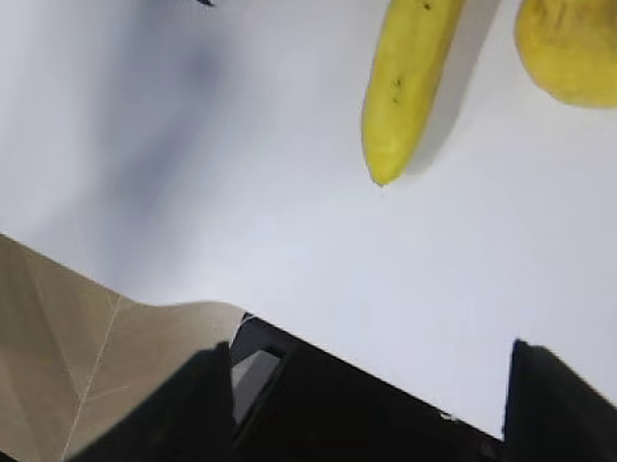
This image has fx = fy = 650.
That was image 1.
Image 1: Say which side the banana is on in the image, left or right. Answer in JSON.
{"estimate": "right"}
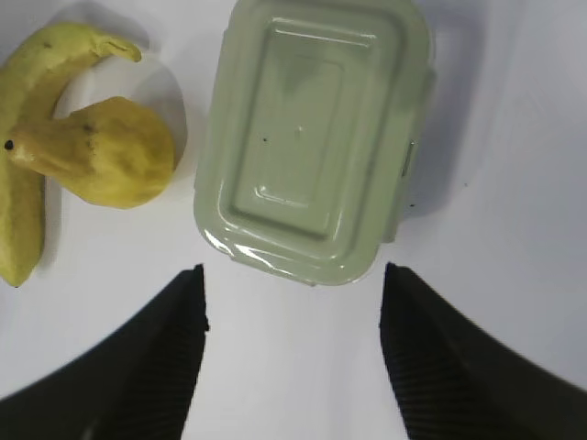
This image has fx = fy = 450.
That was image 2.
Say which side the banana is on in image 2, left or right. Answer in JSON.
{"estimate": "left"}
